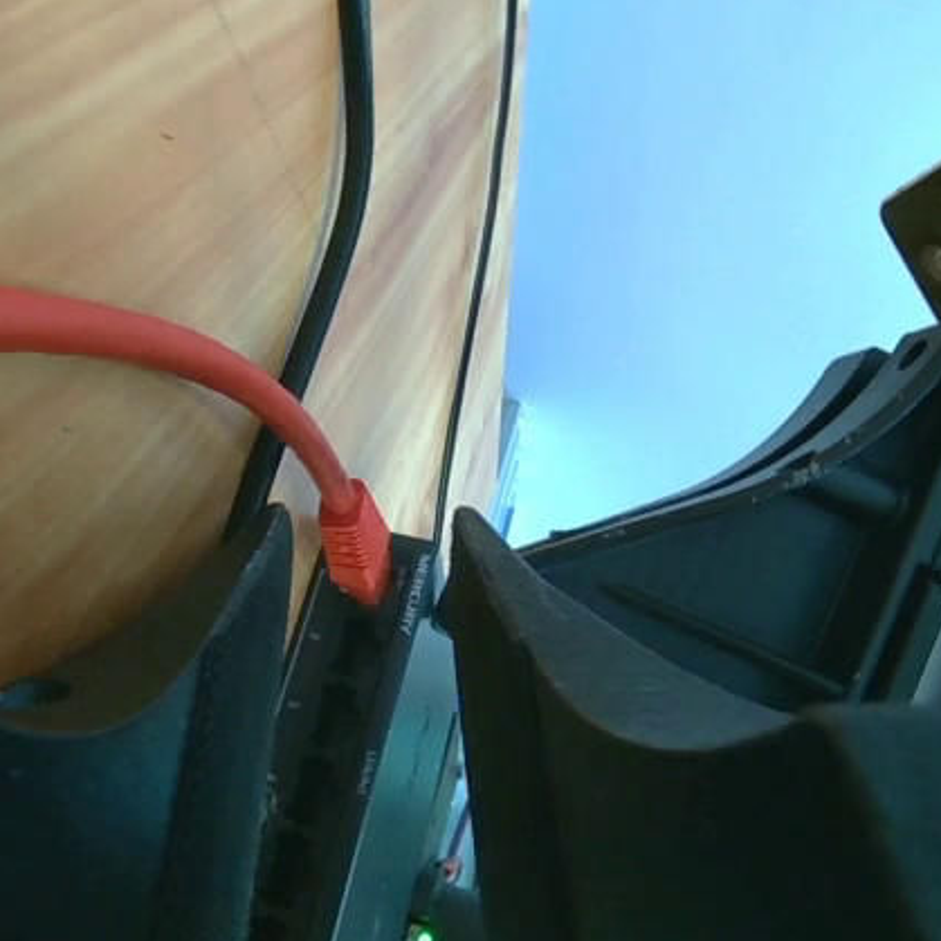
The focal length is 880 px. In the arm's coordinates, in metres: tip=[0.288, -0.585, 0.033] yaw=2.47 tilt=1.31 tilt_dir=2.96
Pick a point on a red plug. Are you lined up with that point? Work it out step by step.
Red plug: at (353, 535)
Spot straight below the gripper: (257, 515)
Error right in the picture: about 0.007 m
Error up in the picture: about -0.005 m
Picture right, in the arm's axes = (cos(yaw), sin(yaw)) = (cos(2.47), sin(2.47)) = (-0.783, 0.622)
Picture up, in the arm's axes = (-sin(yaw), cos(yaw)) = (-0.622, -0.783)
Move = error right * picture right + error up * picture up = 0.007 * (-0.783, 0.622) + (-0.005) * (-0.622, -0.783) = (-0.002, 0.008) m
Target = tip + move = (0.288, -0.585) + (-0.002, 0.008) = (0.286, -0.577) m
Distance to move = sqrt((-0.002)^2 + 0.008^2) = 0.008 m
Lined up (within 0.02 m)? 0.008 < 0.02, so yes
